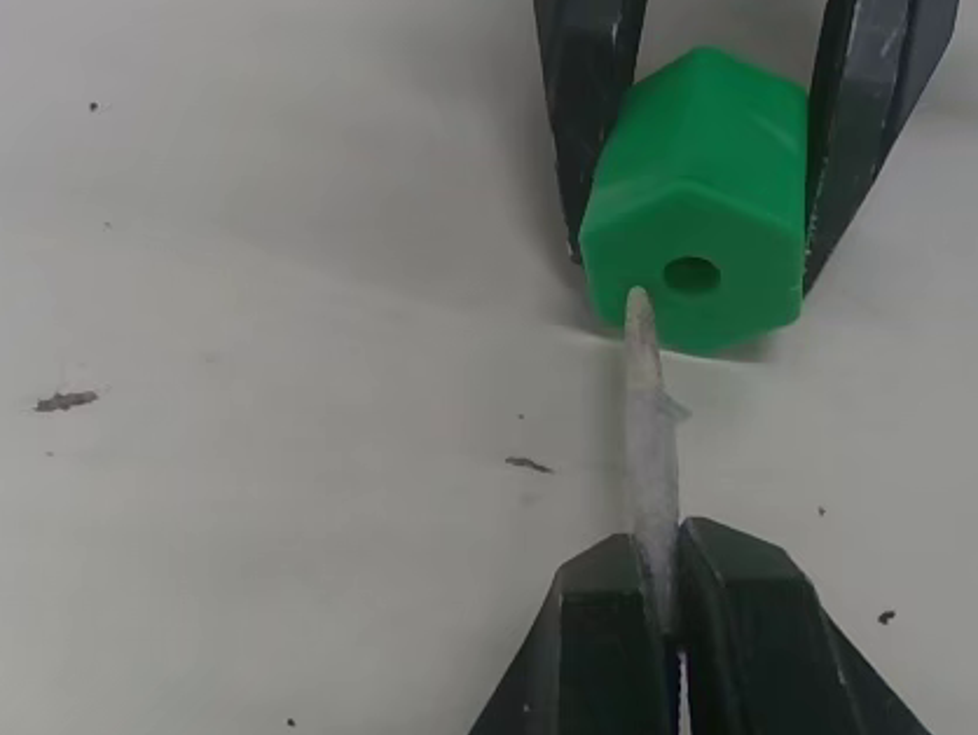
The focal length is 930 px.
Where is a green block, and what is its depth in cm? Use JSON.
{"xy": [698, 195], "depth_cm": 10.5}
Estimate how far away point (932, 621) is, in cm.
11.3
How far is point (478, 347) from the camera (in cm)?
12.6
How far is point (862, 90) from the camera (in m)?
0.117
